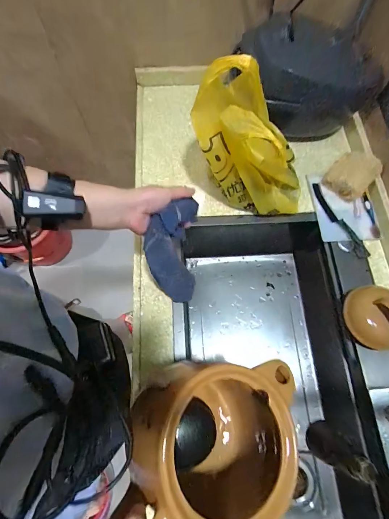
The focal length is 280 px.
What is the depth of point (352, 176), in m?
0.61
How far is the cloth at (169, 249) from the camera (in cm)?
53.3
